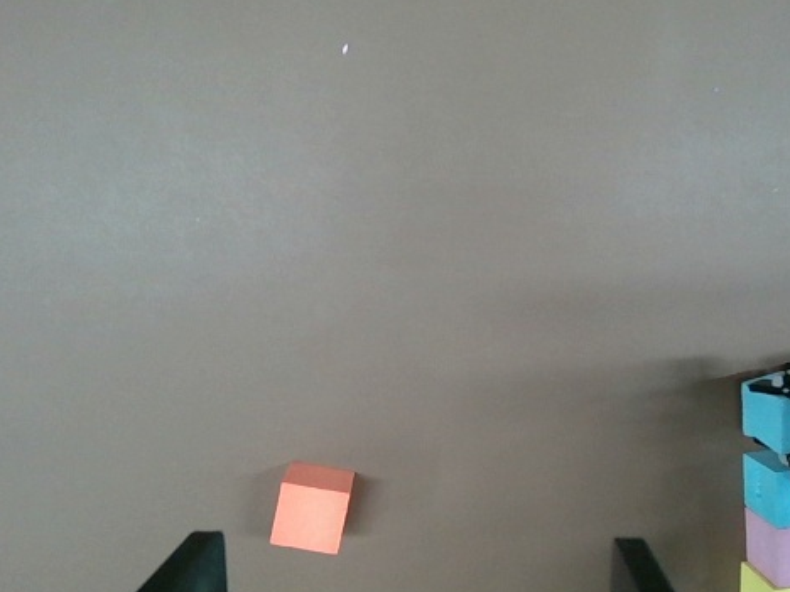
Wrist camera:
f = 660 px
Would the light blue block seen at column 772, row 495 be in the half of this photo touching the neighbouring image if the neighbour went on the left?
No
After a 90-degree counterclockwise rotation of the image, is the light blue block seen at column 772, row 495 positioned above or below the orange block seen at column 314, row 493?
Above
